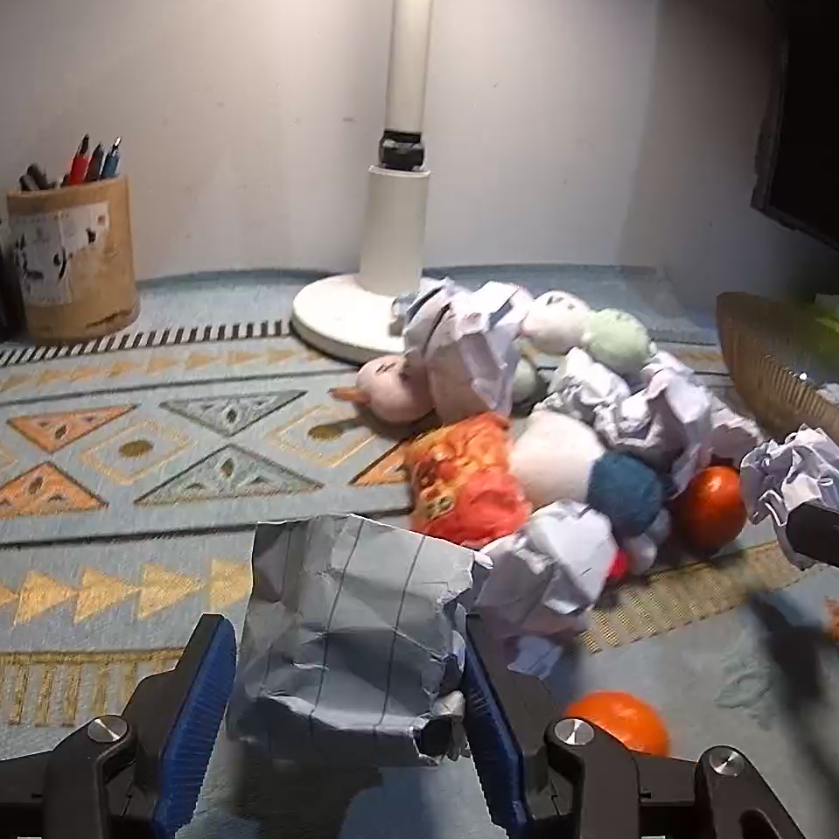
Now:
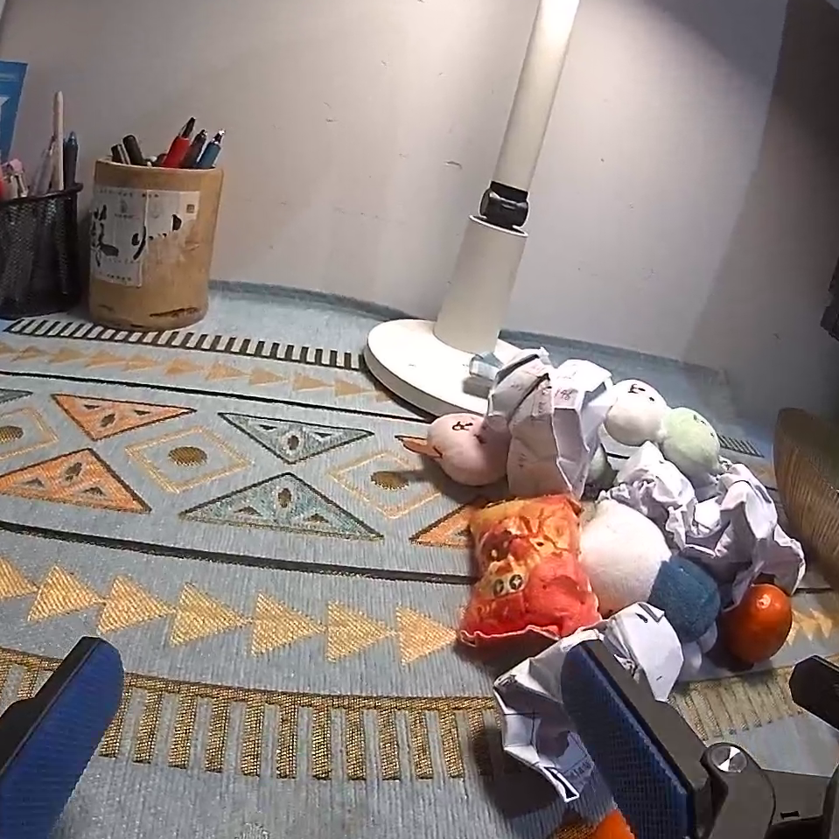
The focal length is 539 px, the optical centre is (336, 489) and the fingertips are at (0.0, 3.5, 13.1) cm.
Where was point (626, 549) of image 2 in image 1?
[558, 455]
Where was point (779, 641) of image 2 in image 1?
[738, 523]
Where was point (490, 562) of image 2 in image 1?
[421, 490]
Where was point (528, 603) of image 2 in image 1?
[460, 521]
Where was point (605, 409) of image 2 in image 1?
[516, 325]
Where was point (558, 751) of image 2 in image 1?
[511, 657]
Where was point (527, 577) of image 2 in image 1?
[456, 497]
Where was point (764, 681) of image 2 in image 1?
[733, 563]
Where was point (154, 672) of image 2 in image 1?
[127, 646]
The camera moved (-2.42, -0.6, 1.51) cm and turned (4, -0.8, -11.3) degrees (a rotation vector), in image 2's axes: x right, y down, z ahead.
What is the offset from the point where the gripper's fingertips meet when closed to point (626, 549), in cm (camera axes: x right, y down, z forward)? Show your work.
In image 1: (558, 455)
Lens distortion: too large to triangulate
Estimated depth ≈ 20.1 cm
Right of the camera ≈ 12.1 cm
Down from the camera ≈ 2.5 cm
From the fingertips = (right, down, depth) − fingertips = (12.1, 2.5, 20.1) − (0.0, 3.5, 13.1) = (12.1, -1.0, 7.0) cm
Would closing now pinch that exact spot? no
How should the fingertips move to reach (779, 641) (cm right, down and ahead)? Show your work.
In image 1: (738, 523)
Lens distortion: too large to triangulate
Estimated depth ≈ 18.4 cm
Right of the camera ≈ 21.1 cm
Down from the camera ≈ 7.3 cm
From the fingertips = (right, down, depth) − fingertips = (21.1, 7.3, 18.4) − (0.0, 3.5, 13.1) = (21.1, 3.8, 5.3) cm
Would closing now pinch that exact spot? no
